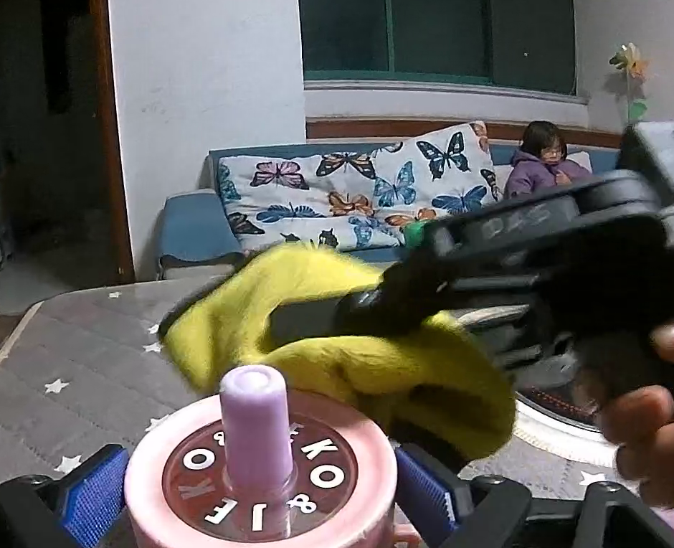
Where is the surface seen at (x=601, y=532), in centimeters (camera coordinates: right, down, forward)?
(4.6, 4.1, 7.3)

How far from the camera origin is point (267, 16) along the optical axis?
6.485 feet

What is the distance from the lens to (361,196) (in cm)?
201.4

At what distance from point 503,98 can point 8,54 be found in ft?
11.333

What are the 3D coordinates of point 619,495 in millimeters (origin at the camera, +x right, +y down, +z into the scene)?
(55, 39, 84)

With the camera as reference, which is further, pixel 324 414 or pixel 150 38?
pixel 150 38

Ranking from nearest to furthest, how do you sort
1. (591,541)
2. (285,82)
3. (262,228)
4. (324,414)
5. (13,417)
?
(591,541)
(324,414)
(13,417)
(262,228)
(285,82)

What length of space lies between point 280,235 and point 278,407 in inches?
68.74

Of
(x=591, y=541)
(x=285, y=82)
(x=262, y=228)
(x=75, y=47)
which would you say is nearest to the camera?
(x=591, y=541)

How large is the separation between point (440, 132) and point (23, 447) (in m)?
2.045

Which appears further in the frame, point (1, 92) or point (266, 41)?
point (1, 92)

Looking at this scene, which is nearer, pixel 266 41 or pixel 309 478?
pixel 309 478

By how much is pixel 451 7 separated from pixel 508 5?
1.298ft

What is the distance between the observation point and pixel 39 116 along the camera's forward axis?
344.7 cm

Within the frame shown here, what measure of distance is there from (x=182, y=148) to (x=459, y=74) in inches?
69.09

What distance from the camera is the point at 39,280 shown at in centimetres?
270.5

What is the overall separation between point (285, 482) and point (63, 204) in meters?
4.095

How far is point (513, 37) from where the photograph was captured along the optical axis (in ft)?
9.621

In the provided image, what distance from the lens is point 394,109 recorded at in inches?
105.83

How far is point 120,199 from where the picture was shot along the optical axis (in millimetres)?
2023

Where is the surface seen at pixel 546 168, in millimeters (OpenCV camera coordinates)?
(893, -453, 2112)

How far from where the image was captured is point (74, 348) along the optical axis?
48.3 cm

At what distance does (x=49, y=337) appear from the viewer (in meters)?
0.506
